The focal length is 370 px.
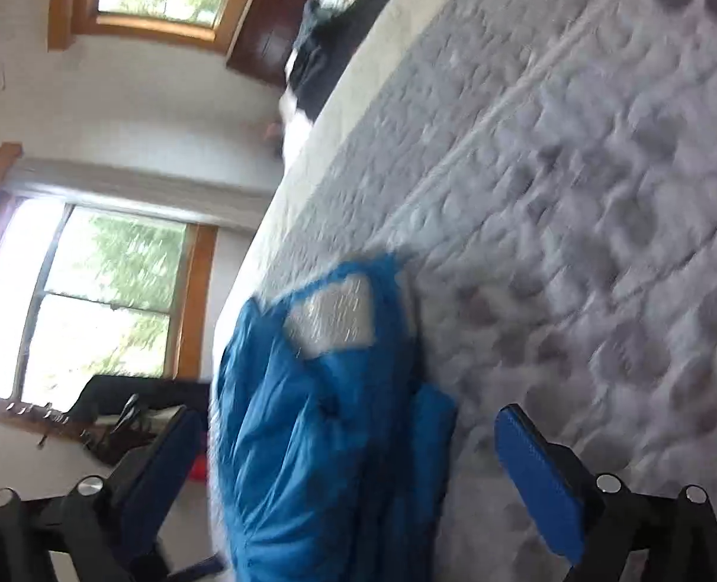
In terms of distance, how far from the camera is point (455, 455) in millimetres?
150

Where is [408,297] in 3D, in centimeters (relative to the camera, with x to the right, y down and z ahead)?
(2.9, 0.3, 20.6)

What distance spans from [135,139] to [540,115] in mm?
2959

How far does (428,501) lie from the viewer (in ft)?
0.49

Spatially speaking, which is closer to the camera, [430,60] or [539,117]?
[539,117]

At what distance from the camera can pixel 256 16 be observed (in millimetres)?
1969

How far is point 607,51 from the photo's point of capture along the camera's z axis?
0.317 feet

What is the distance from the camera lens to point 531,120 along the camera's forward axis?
137 mm

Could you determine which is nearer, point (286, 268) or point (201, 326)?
point (286, 268)

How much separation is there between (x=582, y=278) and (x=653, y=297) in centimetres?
2.9

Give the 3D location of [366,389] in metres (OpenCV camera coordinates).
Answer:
(0.004, 0.049, 0.175)

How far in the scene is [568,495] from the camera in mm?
62

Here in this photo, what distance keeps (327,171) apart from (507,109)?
0.24m

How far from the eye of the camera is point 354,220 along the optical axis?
0.945ft

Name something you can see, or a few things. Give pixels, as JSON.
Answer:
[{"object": "jacket", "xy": [323, 469]}]

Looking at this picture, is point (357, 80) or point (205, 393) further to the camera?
point (205, 393)

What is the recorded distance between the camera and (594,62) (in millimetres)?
104

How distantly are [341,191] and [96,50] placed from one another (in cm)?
320.8
